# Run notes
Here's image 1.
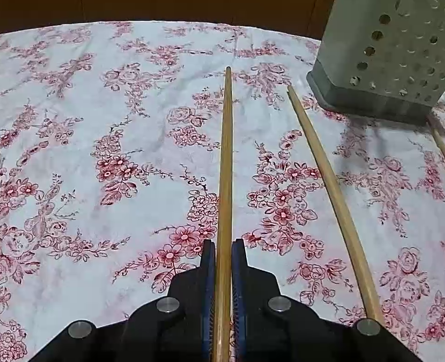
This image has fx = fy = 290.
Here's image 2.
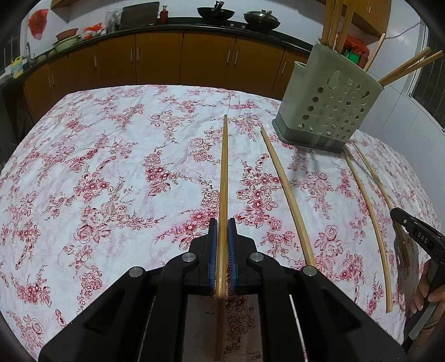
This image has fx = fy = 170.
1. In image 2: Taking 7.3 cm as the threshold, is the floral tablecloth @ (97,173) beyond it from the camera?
yes
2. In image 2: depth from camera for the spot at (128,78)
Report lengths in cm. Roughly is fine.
approx. 109 cm
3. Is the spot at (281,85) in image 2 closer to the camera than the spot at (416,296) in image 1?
no
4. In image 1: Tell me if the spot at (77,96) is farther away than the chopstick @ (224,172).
yes
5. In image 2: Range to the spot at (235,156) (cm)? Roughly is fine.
approx. 19 cm
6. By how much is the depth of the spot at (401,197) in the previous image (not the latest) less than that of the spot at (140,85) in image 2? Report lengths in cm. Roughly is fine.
11 cm
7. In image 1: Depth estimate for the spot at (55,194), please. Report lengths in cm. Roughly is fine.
approx. 14 cm
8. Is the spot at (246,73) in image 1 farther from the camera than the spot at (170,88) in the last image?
no
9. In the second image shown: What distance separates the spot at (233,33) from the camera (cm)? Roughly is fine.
approx. 88 cm
